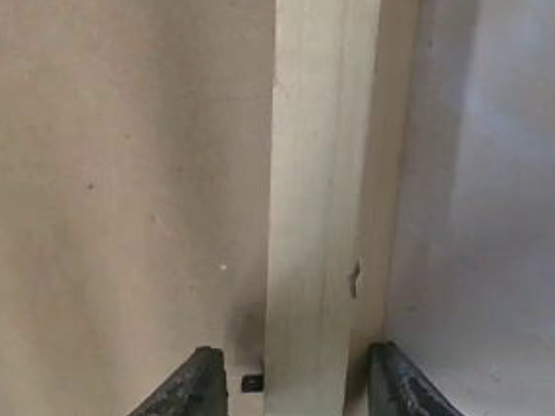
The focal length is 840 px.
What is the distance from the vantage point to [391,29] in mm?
118

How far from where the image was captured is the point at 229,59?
0.449 ft

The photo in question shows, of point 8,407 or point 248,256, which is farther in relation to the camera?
point 8,407

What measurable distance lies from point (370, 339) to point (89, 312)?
0.068 meters

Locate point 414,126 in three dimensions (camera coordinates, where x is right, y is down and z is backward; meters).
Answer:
(0.021, -0.012, -0.126)

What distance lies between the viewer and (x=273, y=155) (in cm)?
13.3

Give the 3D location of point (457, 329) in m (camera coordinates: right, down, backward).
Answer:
(0.030, 0.020, -0.137)

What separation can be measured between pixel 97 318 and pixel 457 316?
3.22 inches

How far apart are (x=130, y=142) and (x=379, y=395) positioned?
0.066m

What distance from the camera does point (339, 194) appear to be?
0.129m

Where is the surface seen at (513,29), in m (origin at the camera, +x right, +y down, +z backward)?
(0.032, -0.024, -0.113)

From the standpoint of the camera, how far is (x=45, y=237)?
0.586ft

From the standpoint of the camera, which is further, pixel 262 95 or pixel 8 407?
pixel 8 407

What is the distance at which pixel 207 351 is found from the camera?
0.138 meters

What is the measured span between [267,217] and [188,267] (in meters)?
0.024

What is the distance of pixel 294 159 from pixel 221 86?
0.064ft

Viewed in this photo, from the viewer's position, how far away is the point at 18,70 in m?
0.163

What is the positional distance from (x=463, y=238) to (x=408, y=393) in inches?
1.09

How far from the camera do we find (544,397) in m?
0.134

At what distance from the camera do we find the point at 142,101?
5.91 inches
